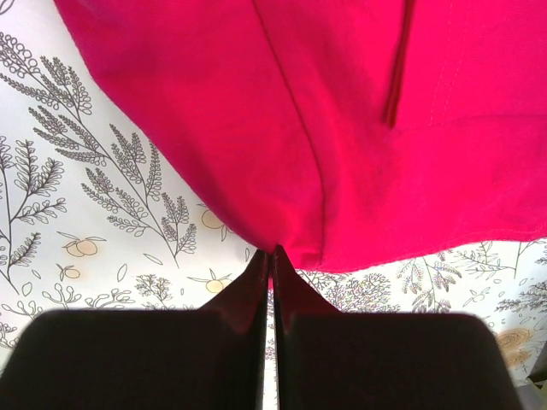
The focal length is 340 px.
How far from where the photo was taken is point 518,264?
20.6 cm

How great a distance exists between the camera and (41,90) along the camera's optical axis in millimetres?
109

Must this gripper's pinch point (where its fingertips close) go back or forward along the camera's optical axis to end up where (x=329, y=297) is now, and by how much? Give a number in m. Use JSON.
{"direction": "forward", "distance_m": 0.052}

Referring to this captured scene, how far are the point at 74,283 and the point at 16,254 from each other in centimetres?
2.9

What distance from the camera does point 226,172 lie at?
5.27 inches

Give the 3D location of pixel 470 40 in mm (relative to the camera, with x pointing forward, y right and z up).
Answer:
(113, 67, 57)

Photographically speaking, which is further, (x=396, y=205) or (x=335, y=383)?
(x=396, y=205)

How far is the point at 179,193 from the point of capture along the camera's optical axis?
0.141 m

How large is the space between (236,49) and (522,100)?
0.113 meters

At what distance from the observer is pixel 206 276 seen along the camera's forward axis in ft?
0.576

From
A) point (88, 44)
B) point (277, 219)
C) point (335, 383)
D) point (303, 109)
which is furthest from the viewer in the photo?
point (277, 219)

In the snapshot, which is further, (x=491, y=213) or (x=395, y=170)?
(x=491, y=213)

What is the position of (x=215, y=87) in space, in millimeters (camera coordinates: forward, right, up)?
(115, -20, 42)

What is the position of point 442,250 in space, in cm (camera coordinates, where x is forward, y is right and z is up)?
(18.1, 9.1, -2.3)

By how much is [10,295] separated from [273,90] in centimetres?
16.3

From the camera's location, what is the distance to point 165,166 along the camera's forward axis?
0.436ft

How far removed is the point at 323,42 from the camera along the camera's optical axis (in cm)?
10.7

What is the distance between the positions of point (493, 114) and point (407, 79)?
4.6 centimetres

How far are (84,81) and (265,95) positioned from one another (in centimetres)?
6.0

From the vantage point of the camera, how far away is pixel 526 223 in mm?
172

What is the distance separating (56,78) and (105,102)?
0.015m

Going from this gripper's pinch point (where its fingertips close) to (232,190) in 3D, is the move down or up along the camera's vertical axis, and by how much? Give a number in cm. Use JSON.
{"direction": "up", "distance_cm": 2.6}

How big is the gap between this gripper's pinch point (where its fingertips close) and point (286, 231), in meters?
0.012

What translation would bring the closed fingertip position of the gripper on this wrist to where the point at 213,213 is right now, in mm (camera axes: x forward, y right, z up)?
(1, -26, 17)

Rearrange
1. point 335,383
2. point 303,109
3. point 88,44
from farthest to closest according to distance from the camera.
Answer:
point 303,109, point 88,44, point 335,383

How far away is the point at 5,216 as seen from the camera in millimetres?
137

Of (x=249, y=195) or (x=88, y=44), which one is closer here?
(x=88, y=44)
